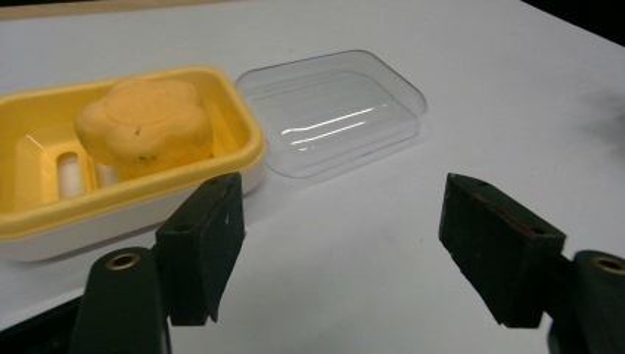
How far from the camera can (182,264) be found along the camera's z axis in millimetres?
68

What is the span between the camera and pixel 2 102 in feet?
0.794

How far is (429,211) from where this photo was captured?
27.7cm

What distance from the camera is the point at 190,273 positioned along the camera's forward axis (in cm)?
6.9

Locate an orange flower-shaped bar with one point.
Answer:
(143, 126)
